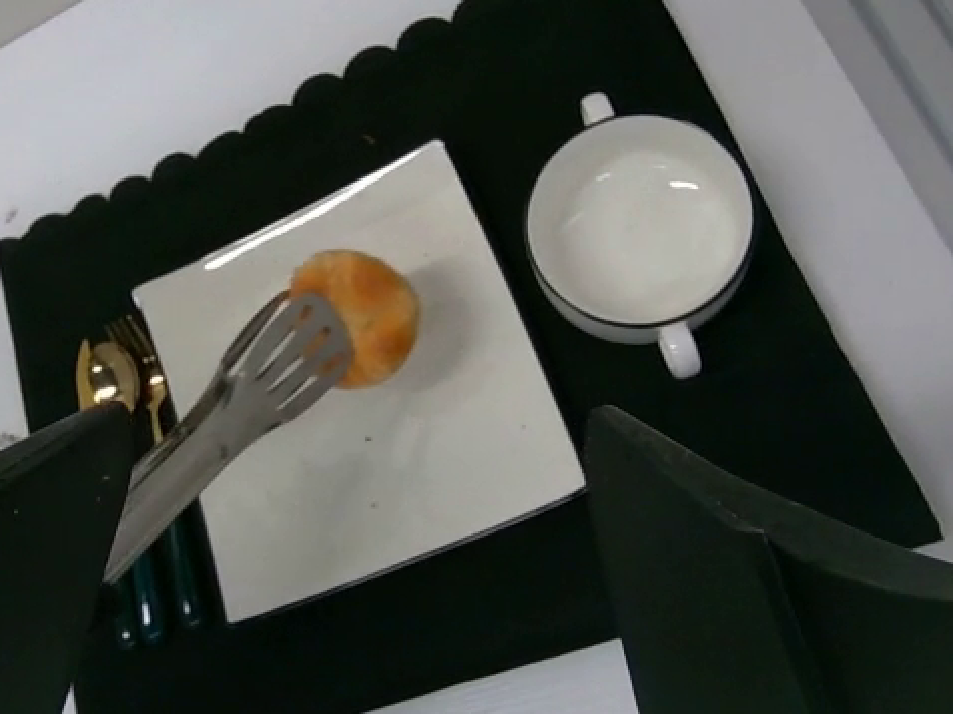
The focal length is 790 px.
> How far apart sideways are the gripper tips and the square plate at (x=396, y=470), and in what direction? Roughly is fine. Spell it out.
Right one centimetre
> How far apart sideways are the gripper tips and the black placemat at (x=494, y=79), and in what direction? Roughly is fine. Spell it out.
Right seven centimetres
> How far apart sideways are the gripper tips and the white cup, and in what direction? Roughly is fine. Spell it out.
Right fourteen centimetres
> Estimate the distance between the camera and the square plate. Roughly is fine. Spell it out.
Forty-three centimetres
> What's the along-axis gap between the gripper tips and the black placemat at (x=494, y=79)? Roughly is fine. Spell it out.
Thirty-three centimetres
